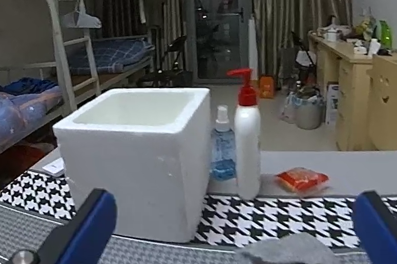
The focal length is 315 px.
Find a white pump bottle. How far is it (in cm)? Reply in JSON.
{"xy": [248, 136], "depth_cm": 44.6}
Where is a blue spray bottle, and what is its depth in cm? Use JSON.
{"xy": [223, 144], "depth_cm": 52.2}
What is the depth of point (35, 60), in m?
2.835
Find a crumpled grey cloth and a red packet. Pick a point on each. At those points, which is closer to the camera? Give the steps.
Crumpled grey cloth: pixel (287, 261), depth ≈ 30.5 cm
Red packet: pixel (302, 179), depth ≈ 48.4 cm
Depths: 30.5 < 48.4
Answer: crumpled grey cloth
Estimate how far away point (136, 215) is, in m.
0.373
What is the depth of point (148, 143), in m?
0.336
